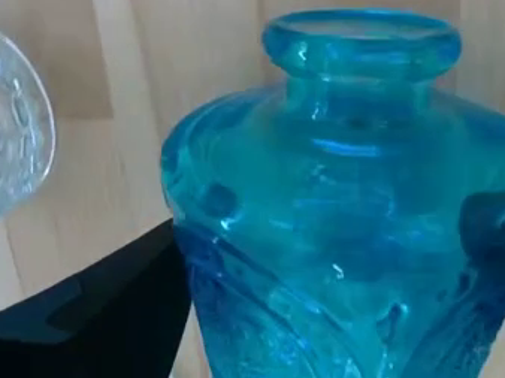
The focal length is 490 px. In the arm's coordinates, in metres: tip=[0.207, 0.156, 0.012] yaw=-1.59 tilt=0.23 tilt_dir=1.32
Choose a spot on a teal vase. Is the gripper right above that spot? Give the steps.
Teal vase: at (360, 250)
Where the gripper would land: (341, 234)
Gap right in the picture ≈ 0.008 m
Gap up in the picture ≈ 0.016 m (measured parallel to the ground, though from here the point appears below the landing spot)
Picture right, in the arm's axes = (cos(yaw), sin(yaw)) = (cos(-1.59), sin(-1.59)) = (-0.019, -1.000)
Picture up, in the arm's axes = (-sin(yaw), cos(yaw)) = (1.000, -0.019)
Move = gap right × picture right + gap up × picture up = 0.008 × (-0.019, -1.000) + 0.016 × (1.000, -0.019) = (0.016, -0.008) m
New position = tip + move = (0.207, 0.156) + (0.016, -0.008) = (0.223, 0.148) m
Distance to move = √(0.016² + (-0.008)²) = 0.018 m
Lined up (within 0.02 m)? 0.018 < 0.02, so yes
